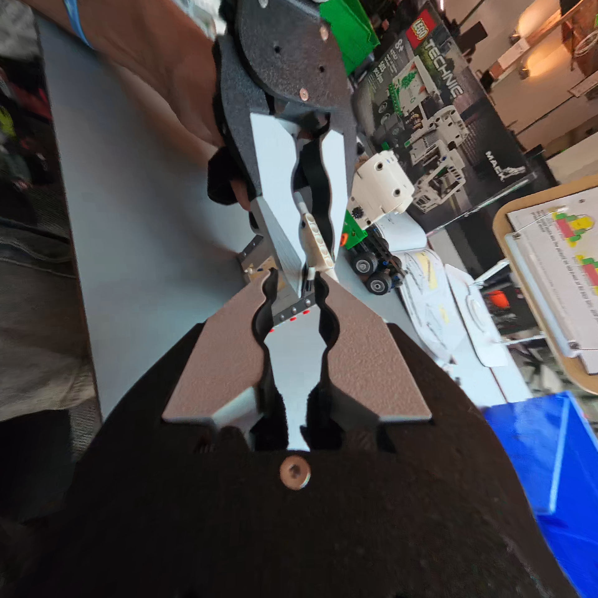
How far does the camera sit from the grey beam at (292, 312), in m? Around 0.182 meters
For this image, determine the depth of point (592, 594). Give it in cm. Around 29.3 centimeters
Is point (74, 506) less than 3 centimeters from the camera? No
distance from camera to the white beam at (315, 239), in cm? Around 15.5 centimeters
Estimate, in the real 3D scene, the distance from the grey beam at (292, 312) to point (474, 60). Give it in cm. Around 752.6 centimeters
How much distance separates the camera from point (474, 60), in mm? Around 4940 millimeters
